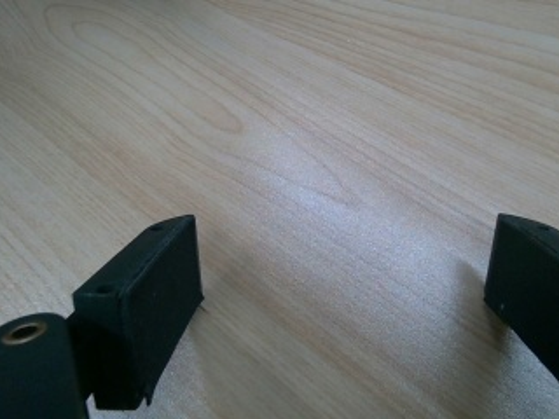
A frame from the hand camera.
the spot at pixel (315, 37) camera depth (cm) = 15.6
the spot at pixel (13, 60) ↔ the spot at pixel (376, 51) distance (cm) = 15.0
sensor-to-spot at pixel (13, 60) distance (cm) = 16.6
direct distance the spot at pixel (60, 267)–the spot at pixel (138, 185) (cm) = 3.3
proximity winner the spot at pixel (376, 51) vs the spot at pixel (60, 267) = spot at pixel (60, 267)
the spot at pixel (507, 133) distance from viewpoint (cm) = 12.3
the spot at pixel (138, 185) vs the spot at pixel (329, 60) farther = spot at pixel (329, 60)
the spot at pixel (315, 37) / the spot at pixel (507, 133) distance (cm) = 8.4
